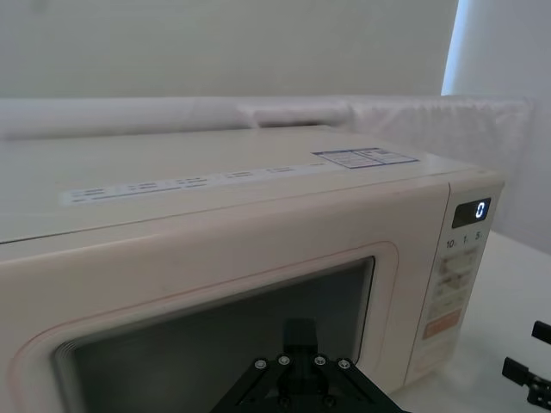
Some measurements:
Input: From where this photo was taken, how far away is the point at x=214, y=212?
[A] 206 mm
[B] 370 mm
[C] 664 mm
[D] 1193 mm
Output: A
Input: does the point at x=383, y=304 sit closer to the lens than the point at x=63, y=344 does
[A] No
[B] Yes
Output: A
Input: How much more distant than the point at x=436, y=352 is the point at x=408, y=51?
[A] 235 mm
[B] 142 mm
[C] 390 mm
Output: C
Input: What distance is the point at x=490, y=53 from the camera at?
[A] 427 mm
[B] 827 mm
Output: B
